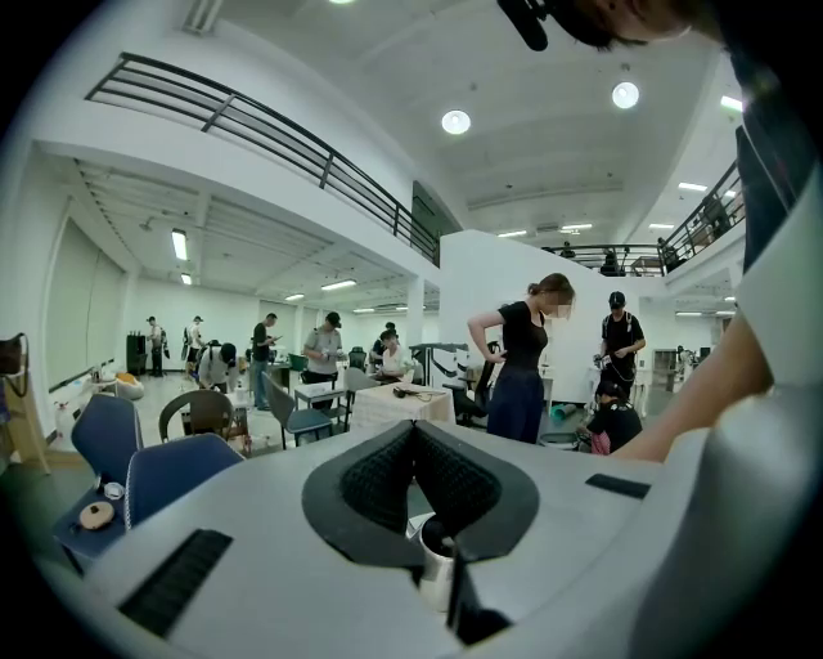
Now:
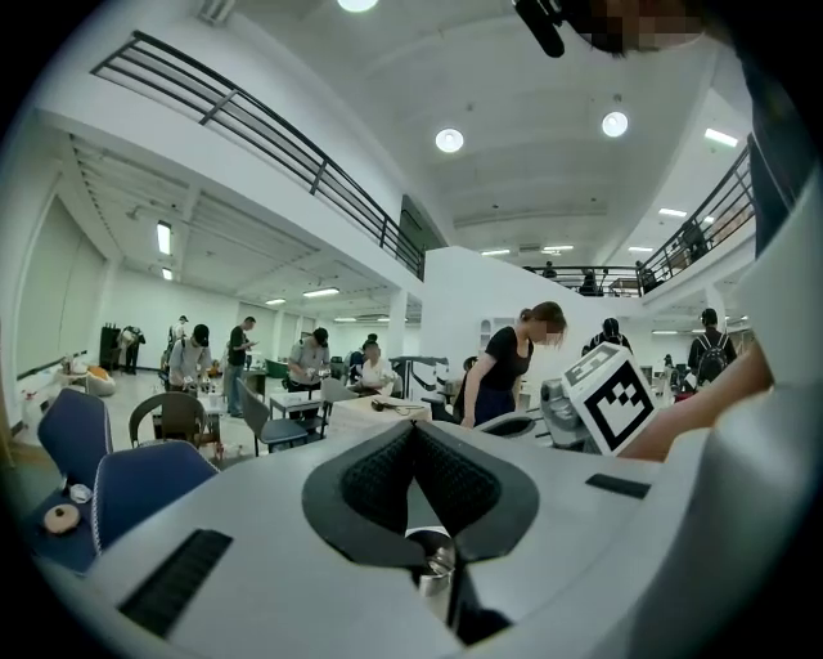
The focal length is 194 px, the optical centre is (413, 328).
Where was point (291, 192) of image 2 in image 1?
[300, 188]
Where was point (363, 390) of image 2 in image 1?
[384, 378]
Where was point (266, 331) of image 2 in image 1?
[288, 326]
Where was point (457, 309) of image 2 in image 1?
[475, 294]
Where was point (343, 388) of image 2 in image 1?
[365, 376]
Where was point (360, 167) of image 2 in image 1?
[367, 157]
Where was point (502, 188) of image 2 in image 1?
[514, 167]
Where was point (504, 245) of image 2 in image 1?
[521, 226]
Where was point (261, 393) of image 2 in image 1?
[286, 385]
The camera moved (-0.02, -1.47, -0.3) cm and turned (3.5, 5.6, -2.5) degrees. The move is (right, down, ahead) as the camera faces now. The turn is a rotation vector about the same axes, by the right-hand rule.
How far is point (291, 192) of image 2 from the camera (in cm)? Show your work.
Same point in image 1: (300, 188)
Lens distortion: too large to triangulate
Depth ≈ 179.7 cm
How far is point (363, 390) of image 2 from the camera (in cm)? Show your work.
Same point in image 1: (384, 378)
Lens distortion: small
Without the rotation = (384, 378) rotated by (-3.5, -5.6, 2.5) degrees = (361, 390)
Disparity in x = 361 - 363 = -2 px, too small to triangulate
Depth ≈ 248.2 cm
